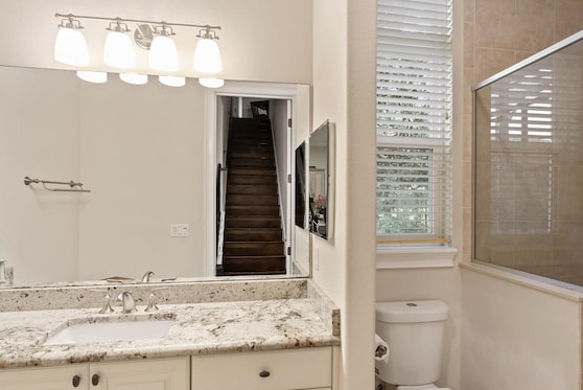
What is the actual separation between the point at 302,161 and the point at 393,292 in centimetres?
93

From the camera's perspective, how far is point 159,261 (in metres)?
1.81

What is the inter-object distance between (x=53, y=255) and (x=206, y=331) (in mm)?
840

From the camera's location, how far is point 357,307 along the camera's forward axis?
133 centimetres

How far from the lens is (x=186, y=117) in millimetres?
1838

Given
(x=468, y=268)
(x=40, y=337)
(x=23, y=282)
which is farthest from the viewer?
(x=468, y=268)

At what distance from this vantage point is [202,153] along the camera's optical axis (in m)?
1.84

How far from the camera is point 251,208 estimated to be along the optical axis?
1.91m

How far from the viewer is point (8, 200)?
5.55 feet

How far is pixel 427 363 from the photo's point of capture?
6.33 ft

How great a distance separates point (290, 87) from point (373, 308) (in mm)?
1147

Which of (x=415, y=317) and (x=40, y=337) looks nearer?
(x=40, y=337)

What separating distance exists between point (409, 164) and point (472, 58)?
73 cm

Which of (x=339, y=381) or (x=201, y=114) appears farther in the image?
(x=201, y=114)

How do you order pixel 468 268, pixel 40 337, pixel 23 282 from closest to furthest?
pixel 40 337 < pixel 23 282 < pixel 468 268

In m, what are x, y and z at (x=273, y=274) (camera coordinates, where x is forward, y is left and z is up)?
(1.89, 0.09, -0.39)

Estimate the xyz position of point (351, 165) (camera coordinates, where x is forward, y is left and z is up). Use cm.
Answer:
(131, -21, 10)

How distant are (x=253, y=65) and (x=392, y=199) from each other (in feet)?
3.46

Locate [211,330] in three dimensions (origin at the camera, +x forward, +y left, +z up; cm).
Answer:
(143, 30, -51)

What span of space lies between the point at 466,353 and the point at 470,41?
5.97 ft

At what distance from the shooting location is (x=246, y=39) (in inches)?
75.3

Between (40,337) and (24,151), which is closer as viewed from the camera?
(40,337)

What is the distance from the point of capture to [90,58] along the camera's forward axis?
181 cm
